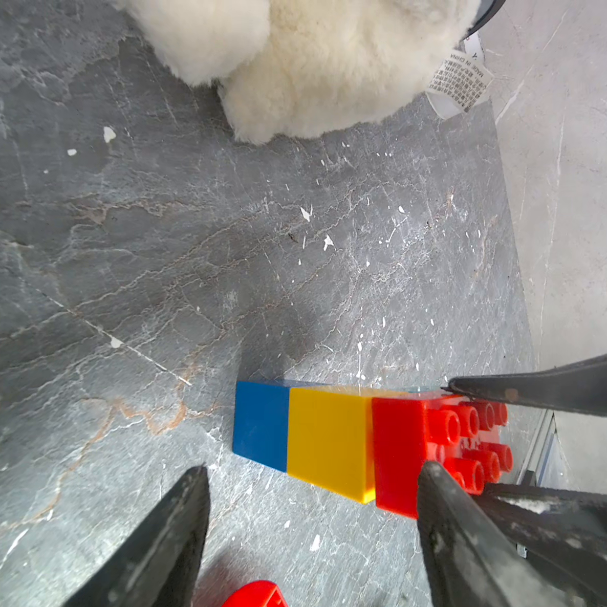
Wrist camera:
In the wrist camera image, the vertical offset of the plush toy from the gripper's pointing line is 4.1 inches up.
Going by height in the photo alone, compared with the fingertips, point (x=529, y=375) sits higher.
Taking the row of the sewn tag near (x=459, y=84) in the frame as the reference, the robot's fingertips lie below it.
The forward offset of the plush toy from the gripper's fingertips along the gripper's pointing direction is 5.1 inches.
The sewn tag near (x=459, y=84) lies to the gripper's right.
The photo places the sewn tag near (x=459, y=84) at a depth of 7.4 inches.
